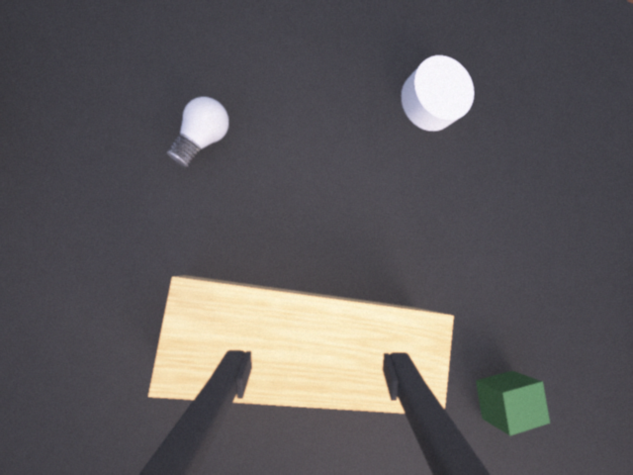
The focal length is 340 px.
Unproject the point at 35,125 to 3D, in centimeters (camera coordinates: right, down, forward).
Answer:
(-16.3, -6.5, 19.7)

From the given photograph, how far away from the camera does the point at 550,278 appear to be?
0.274 m

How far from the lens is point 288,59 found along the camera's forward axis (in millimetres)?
238

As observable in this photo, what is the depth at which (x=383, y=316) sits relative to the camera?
0.191 meters

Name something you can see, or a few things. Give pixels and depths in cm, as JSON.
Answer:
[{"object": "cap", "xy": [437, 93], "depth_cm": 24.0}, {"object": "block", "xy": [296, 344], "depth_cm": 17.8}, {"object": "bulb", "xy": [199, 129], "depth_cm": 19.7}]

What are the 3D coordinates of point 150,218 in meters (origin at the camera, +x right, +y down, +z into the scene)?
(-0.101, -0.012, 0.208)

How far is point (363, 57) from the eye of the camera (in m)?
0.252

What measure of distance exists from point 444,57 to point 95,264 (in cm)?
26.7

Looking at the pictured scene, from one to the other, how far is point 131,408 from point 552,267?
1.036ft

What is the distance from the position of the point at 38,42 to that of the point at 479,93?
303 mm

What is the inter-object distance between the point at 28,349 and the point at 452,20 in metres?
0.366

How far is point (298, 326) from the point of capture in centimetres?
17.9

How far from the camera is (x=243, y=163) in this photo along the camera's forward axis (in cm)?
22.4

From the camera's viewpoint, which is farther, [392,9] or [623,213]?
[623,213]

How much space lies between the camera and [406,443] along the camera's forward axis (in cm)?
23.3

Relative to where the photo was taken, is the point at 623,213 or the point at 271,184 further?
the point at 623,213

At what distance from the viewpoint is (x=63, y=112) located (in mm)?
201

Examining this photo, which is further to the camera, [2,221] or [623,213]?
[623,213]
